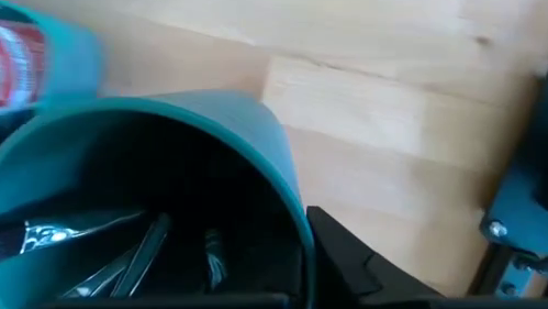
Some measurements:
Work out which of the spot at pixel <102, 35> and the spot at pixel <60, 100> is closer to the camera.
Of the spot at pixel <102, 35> and the spot at pixel <60, 100>, the shallower in depth is the spot at pixel <60, 100>.
Please determine how far apart the spot at pixel <60, 100> and the spot at pixel <100, 52> are.
distance from the spot at pixel <60, 100> to the spot at pixel <100, 52> is roughly 5.4 cm
how far away is the spot at pixel <188, 70> from the camera in this shot
The z-distance from the camera to the spot at pixel <188, 70> is 24.7 cm.
What's the distance to the spot at pixel <515, 273> from the camera position?
Looking through the camera, the spot at pixel <515, 273> is about 24.3 cm away.
Distance of the spot at pixel <100, 52> from the lens?
The camera is separated from the spot at pixel <100, 52> by 24.7 cm.
Give me the range from the camera to the spot at pixel <392, 154>.
From the viewpoint of this photo, the spot at pixel <392, 154> is 25.3 cm away.
